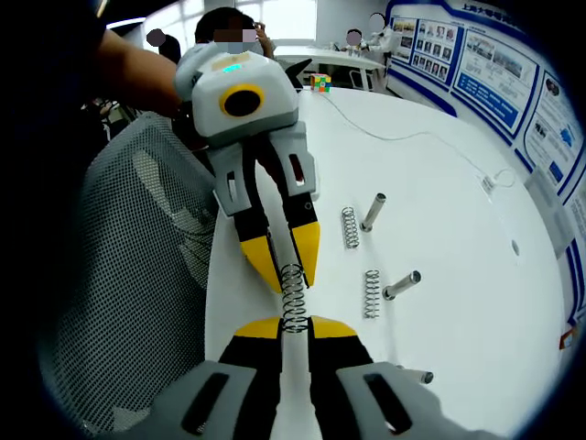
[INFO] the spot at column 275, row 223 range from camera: 24.0 centimetres.
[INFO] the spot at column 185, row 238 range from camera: 21.2 centimetres.
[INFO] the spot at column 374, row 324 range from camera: 17.1 centimetres.
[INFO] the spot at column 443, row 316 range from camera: 16.7 centimetres.
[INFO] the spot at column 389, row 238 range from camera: 22.8 centimetres.
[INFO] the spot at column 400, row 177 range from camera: 29.5 centimetres.
